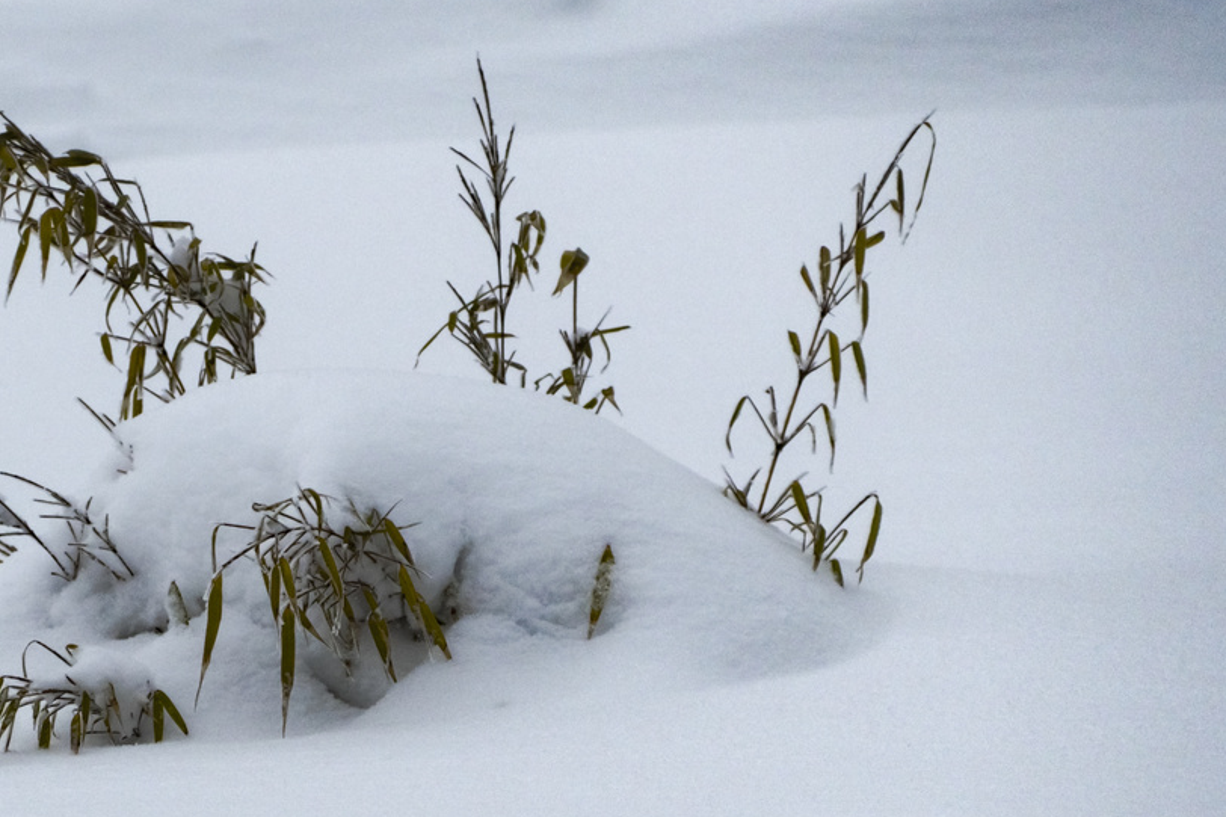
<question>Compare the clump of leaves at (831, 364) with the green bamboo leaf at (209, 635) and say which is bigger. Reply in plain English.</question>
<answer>The bigger of the two, the clump of leaves at (831, 364) or the green bamboo leaf at (209, 635), is the clump of leaves.</answer>
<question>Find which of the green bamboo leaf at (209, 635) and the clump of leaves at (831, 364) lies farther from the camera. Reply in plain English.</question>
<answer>As for the green bamboo leaf at (209, 635) and the clump of leaves at (831, 364), the farther away is the clump of leaves.</answer>
